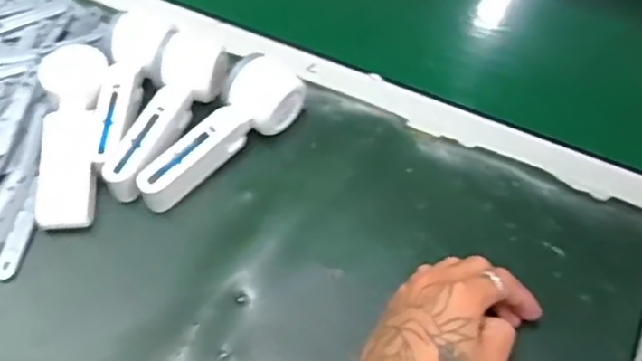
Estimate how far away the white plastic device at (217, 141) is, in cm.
60.5
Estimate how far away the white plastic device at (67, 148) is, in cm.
60.3
